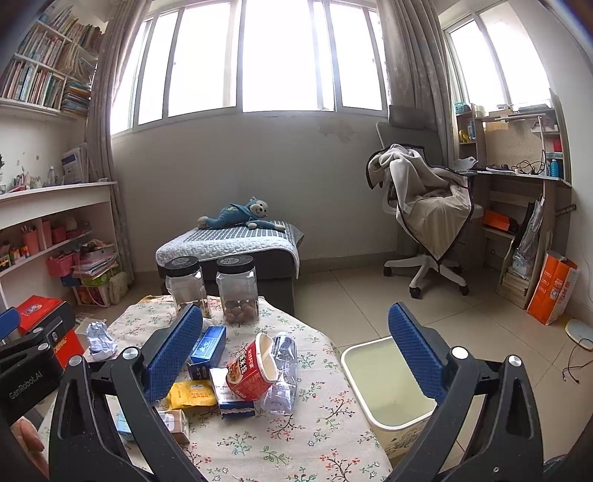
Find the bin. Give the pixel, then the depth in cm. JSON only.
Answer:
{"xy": [389, 389], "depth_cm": 33.2}

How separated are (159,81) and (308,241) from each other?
1579mm

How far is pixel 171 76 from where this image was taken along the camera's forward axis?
42.78 inches

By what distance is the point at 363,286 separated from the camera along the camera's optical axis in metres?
1.288

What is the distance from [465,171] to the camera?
1.105 metres

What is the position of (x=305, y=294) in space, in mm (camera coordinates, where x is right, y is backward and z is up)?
(50, -1233, -288)

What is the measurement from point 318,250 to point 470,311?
1017 millimetres

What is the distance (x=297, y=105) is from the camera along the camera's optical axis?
1317mm

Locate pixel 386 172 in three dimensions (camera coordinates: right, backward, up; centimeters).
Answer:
(50.8, -119.5, 39.9)

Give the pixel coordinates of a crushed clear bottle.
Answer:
[284,371]

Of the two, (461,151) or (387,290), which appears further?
(461,151)

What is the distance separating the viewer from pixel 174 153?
1.221 meters

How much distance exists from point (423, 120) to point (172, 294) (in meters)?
1.740

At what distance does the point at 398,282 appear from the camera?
1287 mm

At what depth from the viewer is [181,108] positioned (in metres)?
1.189

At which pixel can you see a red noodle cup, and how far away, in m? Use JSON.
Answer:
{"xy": [250, 373], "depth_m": 0.282}

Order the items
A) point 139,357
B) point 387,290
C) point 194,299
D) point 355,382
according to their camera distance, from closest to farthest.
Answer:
point 139,357, point 355,382, point 194,299, point 387,290

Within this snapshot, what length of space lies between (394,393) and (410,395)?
0.033 m

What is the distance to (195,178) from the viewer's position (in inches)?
50.58

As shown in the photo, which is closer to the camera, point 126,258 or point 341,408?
point 341,408
